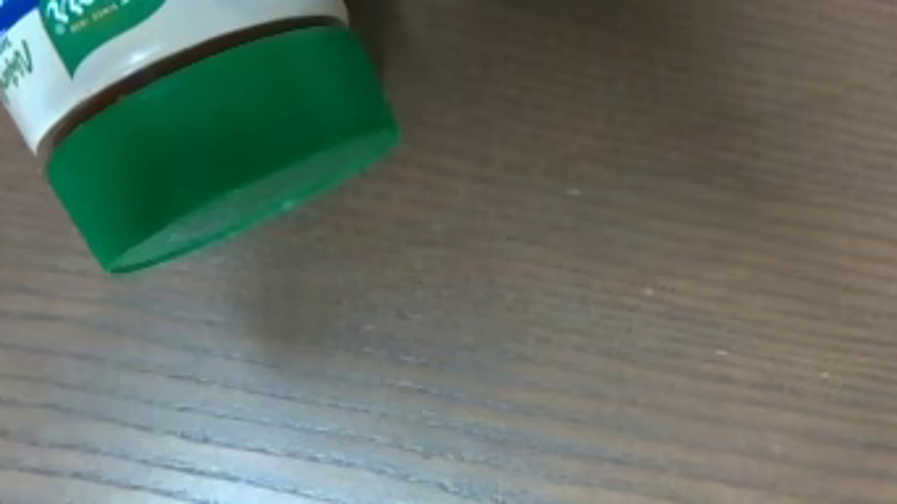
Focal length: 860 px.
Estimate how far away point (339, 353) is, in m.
0.215
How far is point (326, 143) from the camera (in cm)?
15.4
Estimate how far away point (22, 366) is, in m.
0.203
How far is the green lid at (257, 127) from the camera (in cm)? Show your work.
Physical size ~ 6.2 cm
Edge pixels: (68, 214), (374, 75)
Size in pixels = sqrt((374 - 68)**2 + (214 - 75)**2) = 336 px
Depth = focal length * physical size / size in pixels = 860 * 6.2 / 336 = 15.9 cm
